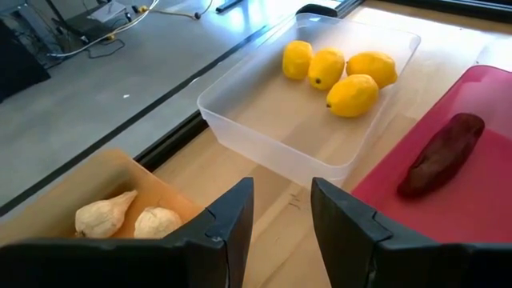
**When the garlic bulb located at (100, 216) is dragged toward the photo's centre, which side of it leads, left or right?**
right

**To crop this photo so the garlic bulb stays in but the yellow lemon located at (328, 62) is cut off, which side should I trim from, right or left?**
right

**Reading the picture as a north-up map, is the garlic bulb further south than the yellow lemon?**
yes

**Would a small rightward step of the gripper, as seen by the wrist camera, shrink its side-to-side gap to the yellow lemon?**
yes

